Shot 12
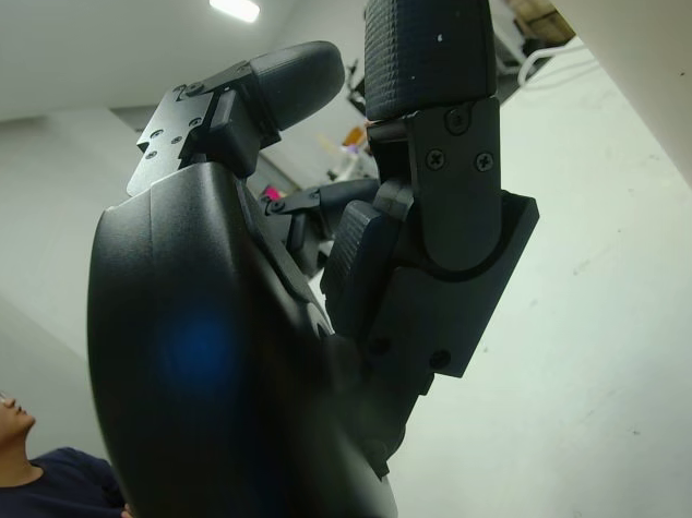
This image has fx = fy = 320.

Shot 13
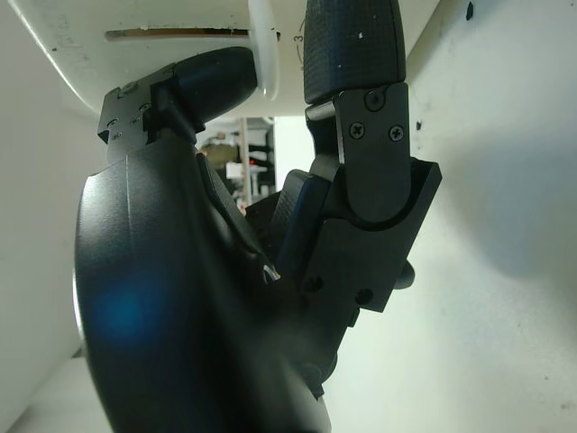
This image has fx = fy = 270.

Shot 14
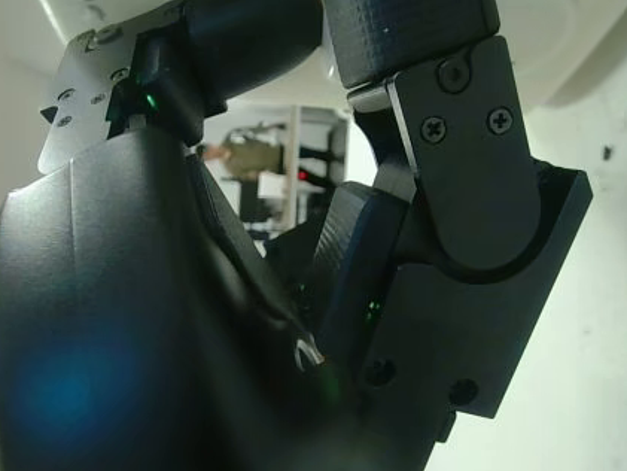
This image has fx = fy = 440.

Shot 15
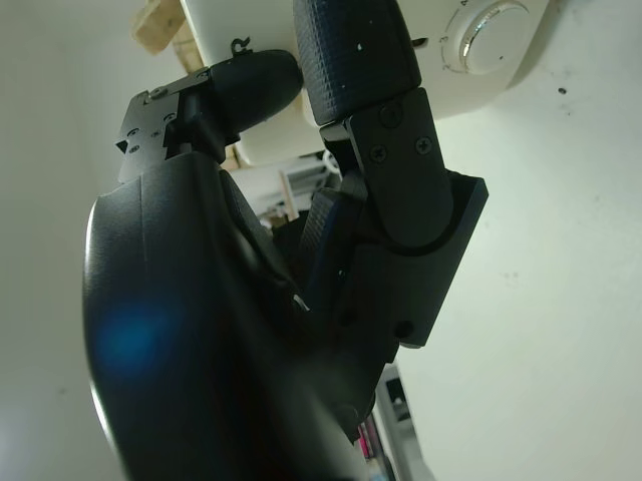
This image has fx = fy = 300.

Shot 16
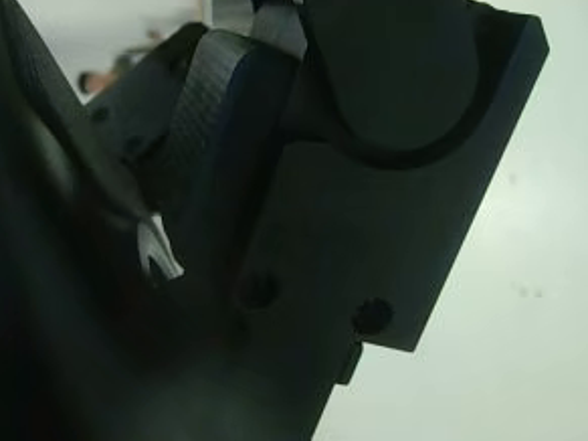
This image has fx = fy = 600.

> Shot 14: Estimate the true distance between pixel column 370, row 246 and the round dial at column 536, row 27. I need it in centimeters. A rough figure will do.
7cm
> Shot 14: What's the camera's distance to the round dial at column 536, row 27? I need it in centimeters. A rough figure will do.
11cm
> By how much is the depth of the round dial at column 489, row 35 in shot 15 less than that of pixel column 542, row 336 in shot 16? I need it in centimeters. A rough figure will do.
12cm
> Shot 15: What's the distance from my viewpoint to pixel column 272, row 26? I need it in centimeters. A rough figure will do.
11cm
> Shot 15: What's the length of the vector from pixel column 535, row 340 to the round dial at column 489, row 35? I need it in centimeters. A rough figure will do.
22cm
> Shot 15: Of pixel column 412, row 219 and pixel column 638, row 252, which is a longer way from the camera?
pixel column 638, row 252
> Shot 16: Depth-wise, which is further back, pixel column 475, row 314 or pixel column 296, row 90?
pixel column 475, row 314
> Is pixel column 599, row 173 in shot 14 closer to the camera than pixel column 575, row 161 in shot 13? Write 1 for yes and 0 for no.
0
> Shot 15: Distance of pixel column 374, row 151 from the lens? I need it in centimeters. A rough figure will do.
7cm
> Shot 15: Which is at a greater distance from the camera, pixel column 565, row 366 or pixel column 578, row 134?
pixel column 565, row 366
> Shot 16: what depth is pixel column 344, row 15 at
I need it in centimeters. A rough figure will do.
7cm
